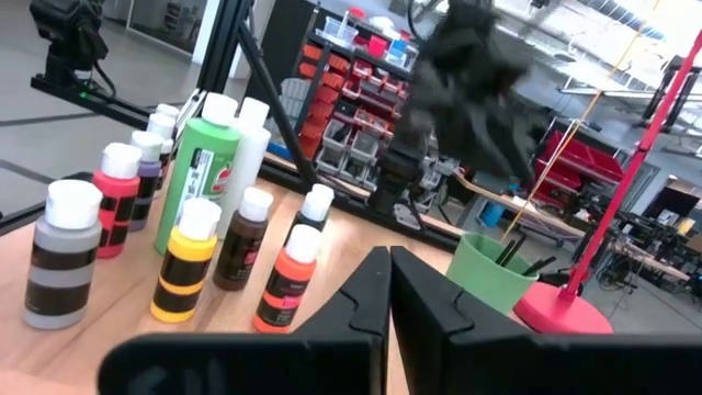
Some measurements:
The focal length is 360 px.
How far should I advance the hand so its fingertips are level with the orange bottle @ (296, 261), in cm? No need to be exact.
16 cm
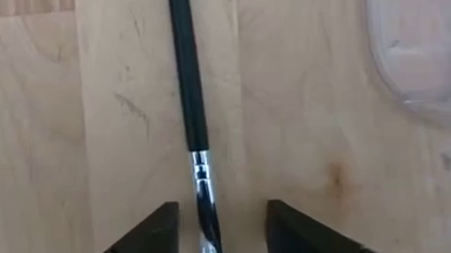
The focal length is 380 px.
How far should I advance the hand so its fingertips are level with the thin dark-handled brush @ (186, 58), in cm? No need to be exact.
1 cm
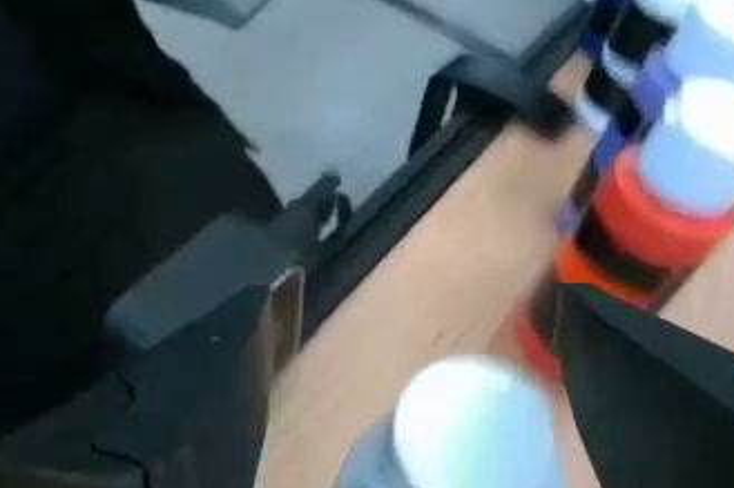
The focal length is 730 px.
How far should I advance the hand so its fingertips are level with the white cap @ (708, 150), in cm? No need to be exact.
6 cm
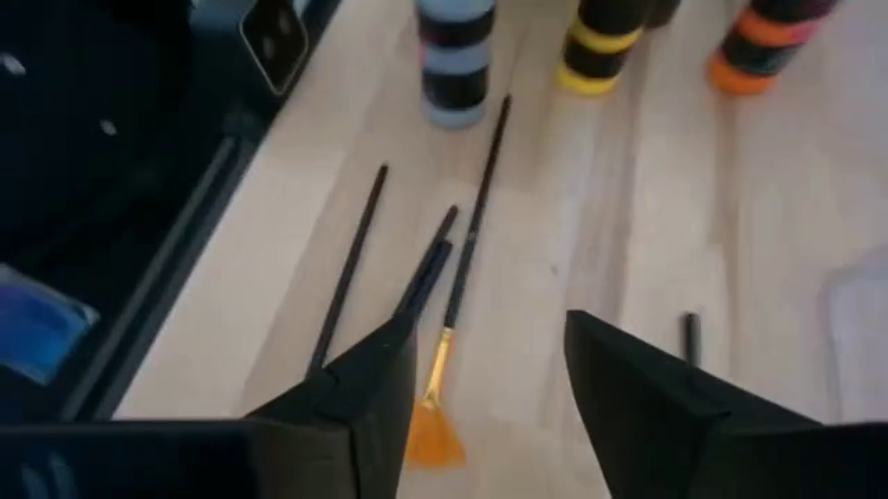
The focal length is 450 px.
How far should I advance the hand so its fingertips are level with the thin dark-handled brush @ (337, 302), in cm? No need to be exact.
7 cm
